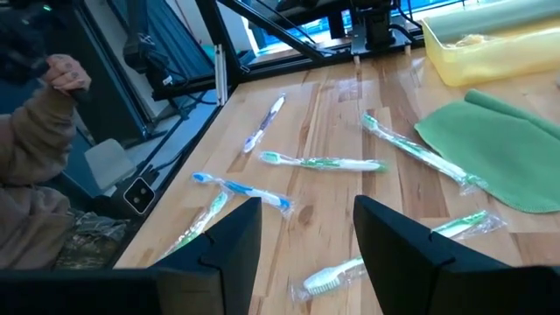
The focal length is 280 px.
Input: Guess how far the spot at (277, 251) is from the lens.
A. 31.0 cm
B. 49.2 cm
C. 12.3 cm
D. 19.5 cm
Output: A. 31.0 cm
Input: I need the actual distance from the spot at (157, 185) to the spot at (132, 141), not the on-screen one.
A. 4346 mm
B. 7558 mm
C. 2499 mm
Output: C. 2499 mm
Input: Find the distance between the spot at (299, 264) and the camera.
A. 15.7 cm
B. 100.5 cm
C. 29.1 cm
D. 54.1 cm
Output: C. 29.1 cm
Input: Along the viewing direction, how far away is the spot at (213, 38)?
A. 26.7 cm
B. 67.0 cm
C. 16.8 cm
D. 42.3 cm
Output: B. 67.0 cm
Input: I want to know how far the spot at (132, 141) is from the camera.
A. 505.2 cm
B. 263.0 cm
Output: B. 263.0 cm
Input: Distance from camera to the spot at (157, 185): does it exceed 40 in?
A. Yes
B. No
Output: B. No
